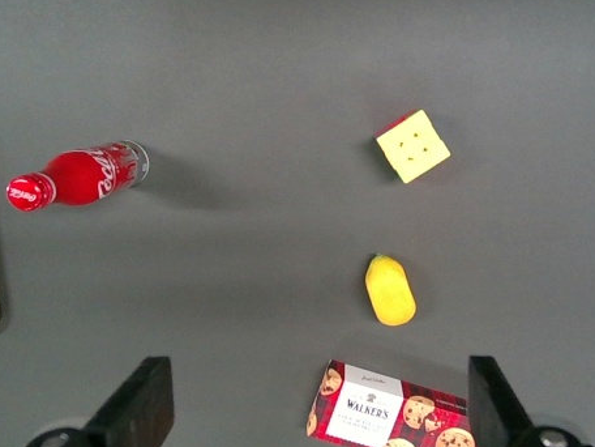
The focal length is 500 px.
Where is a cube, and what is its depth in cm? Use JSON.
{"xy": [411, 145], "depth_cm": 52.3}
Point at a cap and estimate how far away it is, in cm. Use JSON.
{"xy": [31, 191], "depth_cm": 37.7}
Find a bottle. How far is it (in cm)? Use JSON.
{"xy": [77, 178], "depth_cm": 41.8}
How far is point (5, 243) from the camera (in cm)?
57.1
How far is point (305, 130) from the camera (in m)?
0.556
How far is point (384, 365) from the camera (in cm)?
60.6
